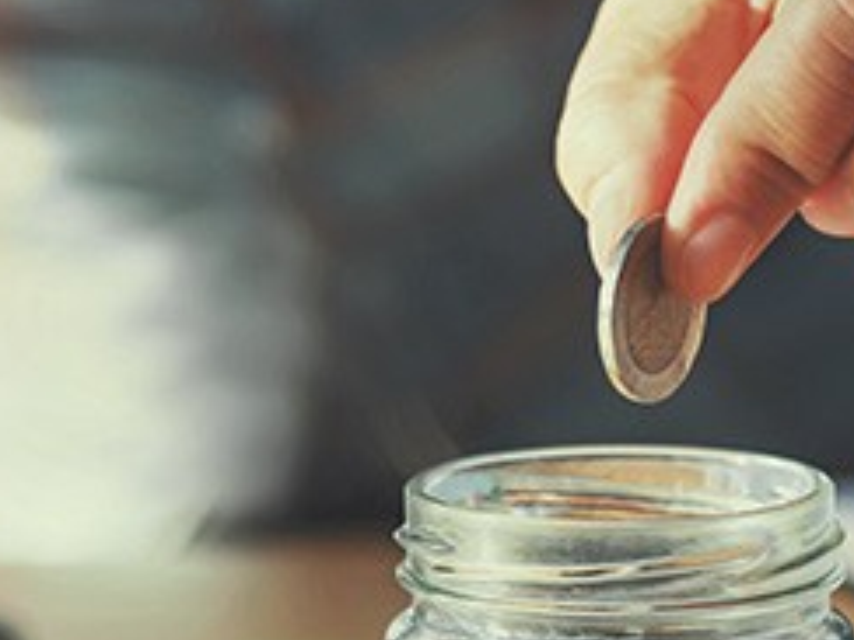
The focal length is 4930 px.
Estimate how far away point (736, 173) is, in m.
0.678
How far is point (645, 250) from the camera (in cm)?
68.3
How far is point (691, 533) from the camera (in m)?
0.647
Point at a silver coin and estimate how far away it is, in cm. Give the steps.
Location: (645, 320)
Opposite edges: (635, 222), (652, 403)
Span in the image = √((652 - 635)² + (403 - 222)²) = 182 px
Real span ≈ 2.5 cm
Depth = focal length × real span / span in the image = 4930 × 2.5 / 182 = 67.7 cm
